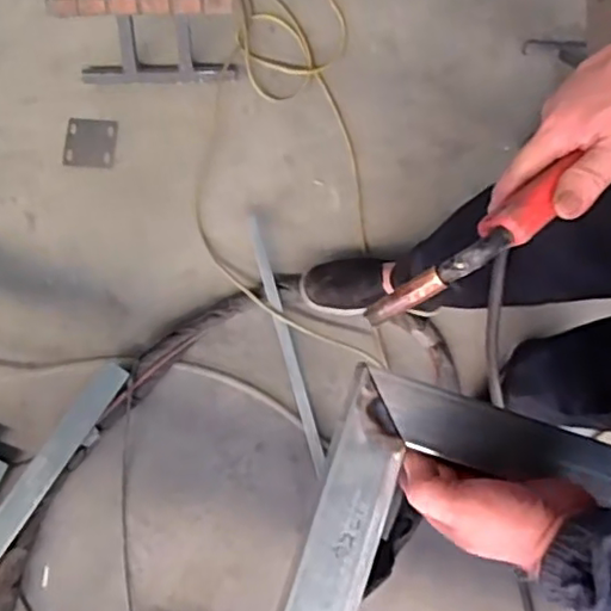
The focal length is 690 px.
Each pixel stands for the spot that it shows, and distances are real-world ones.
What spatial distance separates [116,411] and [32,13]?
2.792 feet

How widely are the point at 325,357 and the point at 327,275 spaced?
161 millimetres

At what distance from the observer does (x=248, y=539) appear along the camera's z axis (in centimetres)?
129.7

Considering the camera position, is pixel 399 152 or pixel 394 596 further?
pixel 399 152

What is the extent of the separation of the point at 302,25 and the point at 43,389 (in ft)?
3.002

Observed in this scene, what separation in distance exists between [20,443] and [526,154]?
1110 mm

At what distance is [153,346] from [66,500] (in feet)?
1.029

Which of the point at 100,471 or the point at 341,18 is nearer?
the point at 100,471

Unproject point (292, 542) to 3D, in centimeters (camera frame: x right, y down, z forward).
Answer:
(-2.6, 42.1, 129.1)

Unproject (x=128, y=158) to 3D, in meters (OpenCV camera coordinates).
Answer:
(-0.365, -0.303, 1.385)

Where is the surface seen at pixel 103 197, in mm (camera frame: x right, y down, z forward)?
(-413, -220, 1375)

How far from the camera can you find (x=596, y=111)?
467mm

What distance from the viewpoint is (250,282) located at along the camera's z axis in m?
1.344

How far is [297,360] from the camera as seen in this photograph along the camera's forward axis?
1323 millimetres

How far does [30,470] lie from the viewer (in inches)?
49.26

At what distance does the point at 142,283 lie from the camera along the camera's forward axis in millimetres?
1338

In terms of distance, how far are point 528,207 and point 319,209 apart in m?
0.896

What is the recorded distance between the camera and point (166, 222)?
4.513 ft

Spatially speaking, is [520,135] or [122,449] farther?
[520,135]

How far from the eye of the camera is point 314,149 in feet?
4.597

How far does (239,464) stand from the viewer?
1303 mm
